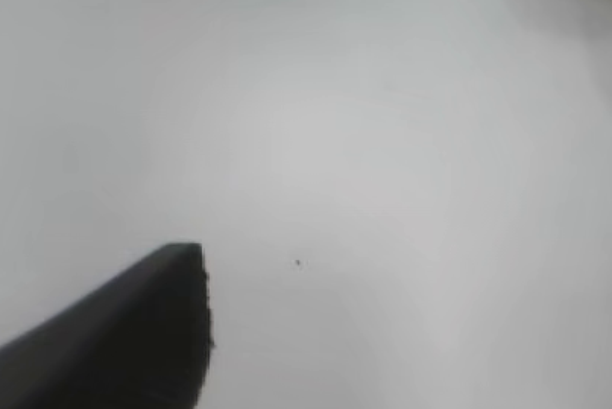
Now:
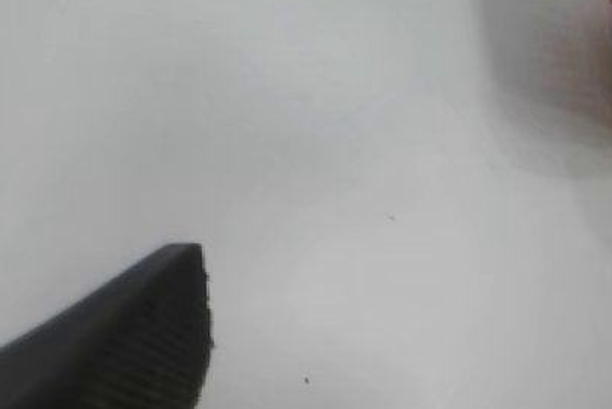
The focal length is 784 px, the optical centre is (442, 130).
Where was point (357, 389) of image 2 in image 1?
[350, 266]
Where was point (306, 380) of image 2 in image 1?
[296, 263]
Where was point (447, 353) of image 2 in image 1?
[445, 228]
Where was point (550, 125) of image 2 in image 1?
out of view
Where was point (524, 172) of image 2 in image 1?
[534, 26]
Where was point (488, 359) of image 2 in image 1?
[488, 235]
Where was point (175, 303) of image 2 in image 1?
on the gripper
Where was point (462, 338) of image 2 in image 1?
[461, 212]
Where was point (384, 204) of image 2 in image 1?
[378, 62]
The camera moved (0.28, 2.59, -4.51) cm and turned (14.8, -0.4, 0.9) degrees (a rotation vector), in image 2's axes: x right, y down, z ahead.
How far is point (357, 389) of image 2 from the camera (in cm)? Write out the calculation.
In image 1: (350, 266)
Lens distortion: small
Corrected for the turn = (350, 266) rotated by (-14.8, 0.4, -0.9) degrees = (352, 491)
Parallax in y = 491 − 389 = 102 px
Pixels from centre = 491 − 130 = 361 px
Depth = (focal length × move down − pixels from centre × move ahead) / parallax = (784 × 2.59 − 361 × (-4.51)) / 102 = (2030.56 − (-1628.11)) / 102 = 3658.67 / 102 = 35.9 cm
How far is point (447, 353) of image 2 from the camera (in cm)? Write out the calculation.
In image 1: (445, 228)
Lens distortion: small
Corrected for the turn = (445, 228) rotated by (-14.8, 0.4, -0.9) degrees = (454, 445)
Parallax in y = 445 − 353 = 92 px
Pixels from centre = 445 − 130 = 315 px
Depth = (focal length × move down − pixels from centre × move ahead) / parallax = (784 × 2.59 − 315 × (-4.51)) / 92 = (2030.56 − (-1420.65)) / 92 = 3451.21 / 92 = 37.5 cm
